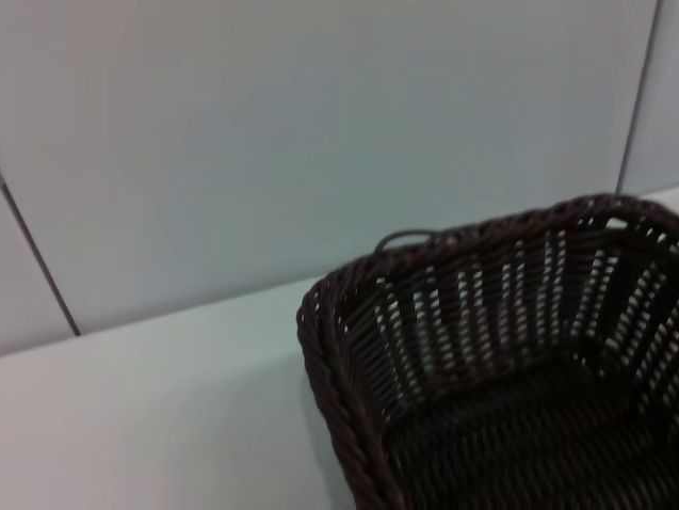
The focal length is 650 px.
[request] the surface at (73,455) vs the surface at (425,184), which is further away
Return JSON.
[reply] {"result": "surface at (425,184)"}
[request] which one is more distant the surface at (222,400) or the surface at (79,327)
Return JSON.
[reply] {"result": "surface at (79,327)"}
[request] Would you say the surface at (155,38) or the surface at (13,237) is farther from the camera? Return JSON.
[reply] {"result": "surface at (13,237)"}
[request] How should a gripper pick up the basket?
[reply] Grip its rim gently and keep it level.
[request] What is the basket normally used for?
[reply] Holding or carrying small items.
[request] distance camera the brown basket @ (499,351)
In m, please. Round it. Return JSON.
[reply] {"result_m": 0.44}
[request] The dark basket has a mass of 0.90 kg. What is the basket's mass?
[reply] The basket's mass is 0.90 kg.
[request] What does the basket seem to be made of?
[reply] It seems to be made of woven wicker or a plastic imitation of it.
